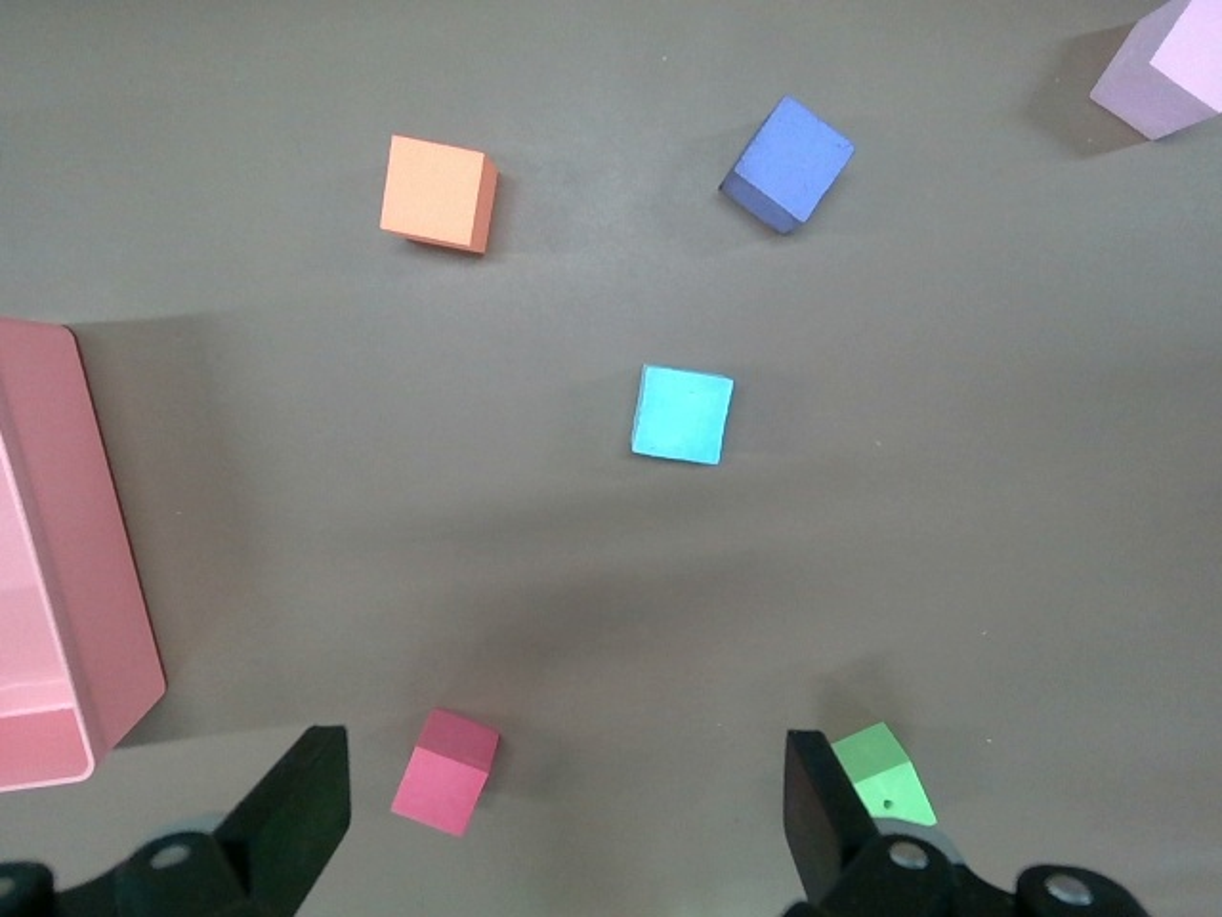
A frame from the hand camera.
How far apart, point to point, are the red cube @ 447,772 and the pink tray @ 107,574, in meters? 0.291 m
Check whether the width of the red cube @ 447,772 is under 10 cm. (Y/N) Y
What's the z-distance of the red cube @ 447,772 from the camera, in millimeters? 557 mm
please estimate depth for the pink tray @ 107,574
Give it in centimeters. 54.1 cm
